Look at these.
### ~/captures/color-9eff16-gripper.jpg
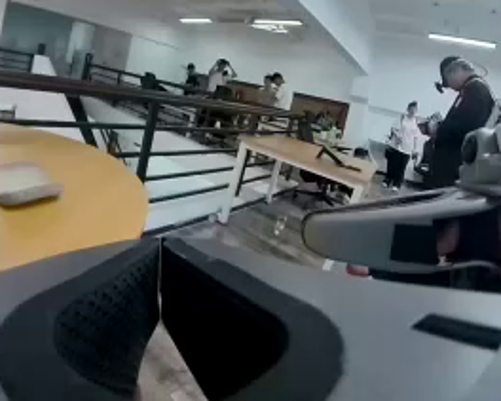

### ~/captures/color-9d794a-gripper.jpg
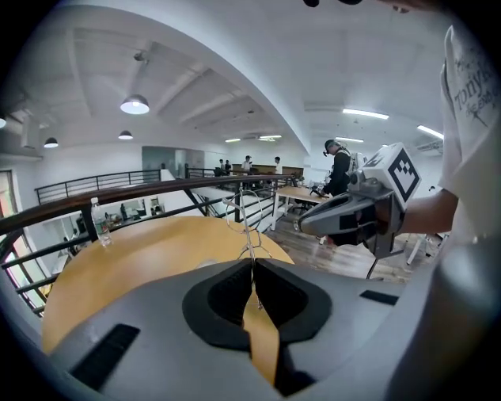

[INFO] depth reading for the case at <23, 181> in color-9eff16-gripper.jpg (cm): 54
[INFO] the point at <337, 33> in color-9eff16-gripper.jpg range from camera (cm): 364
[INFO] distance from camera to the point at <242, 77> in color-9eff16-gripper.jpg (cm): 629
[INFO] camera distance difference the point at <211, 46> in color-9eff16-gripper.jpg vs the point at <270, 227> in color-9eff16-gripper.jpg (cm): 339
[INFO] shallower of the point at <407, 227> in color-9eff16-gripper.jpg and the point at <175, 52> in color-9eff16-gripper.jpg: point at <407, 227> in color-9eff16-gripper.jpg
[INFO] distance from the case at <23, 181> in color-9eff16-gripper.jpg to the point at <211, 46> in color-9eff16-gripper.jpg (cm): 667
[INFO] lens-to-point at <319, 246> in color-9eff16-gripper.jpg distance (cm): 19
